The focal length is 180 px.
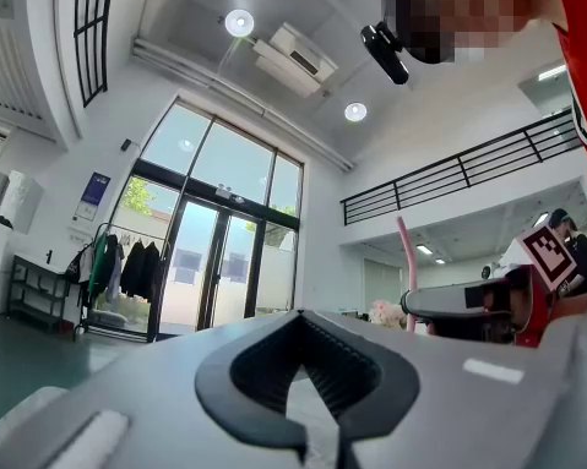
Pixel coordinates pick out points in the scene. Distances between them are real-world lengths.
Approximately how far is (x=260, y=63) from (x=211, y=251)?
373.9 cm

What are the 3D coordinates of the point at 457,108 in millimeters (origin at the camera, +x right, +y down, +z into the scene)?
(3687, -2800, 2733)

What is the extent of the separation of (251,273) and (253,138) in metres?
2.996

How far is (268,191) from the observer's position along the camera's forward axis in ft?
13.004

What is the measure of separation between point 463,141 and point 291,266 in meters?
4.548

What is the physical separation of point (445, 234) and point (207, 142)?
580.1cm

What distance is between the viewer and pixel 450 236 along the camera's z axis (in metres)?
3.871

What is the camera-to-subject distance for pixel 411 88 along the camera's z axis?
11.444ft

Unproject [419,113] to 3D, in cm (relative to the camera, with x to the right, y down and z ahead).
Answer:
(314.4, -300.6, 348.9)

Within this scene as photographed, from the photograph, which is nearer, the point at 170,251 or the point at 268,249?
the point at 170,251

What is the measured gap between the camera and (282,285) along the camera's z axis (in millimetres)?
3756

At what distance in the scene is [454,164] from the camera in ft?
9.150

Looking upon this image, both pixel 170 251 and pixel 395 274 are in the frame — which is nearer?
pixel 170 251

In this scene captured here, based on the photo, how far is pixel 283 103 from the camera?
4.117 metres

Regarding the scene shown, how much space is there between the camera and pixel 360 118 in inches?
139.90

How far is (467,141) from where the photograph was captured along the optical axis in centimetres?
257.9

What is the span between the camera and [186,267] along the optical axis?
272.1 cm

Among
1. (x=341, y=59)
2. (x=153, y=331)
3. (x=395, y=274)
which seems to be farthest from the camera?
(x=395, y=274)

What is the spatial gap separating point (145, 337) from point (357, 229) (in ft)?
15.272

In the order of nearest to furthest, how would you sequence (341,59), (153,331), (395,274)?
(153,331), (341,59), (395,274)

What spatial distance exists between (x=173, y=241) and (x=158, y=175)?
1114mm

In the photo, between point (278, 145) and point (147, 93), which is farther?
point (278, 145)

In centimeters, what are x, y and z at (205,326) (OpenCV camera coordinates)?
(-142.8, 150.0, 271.7)
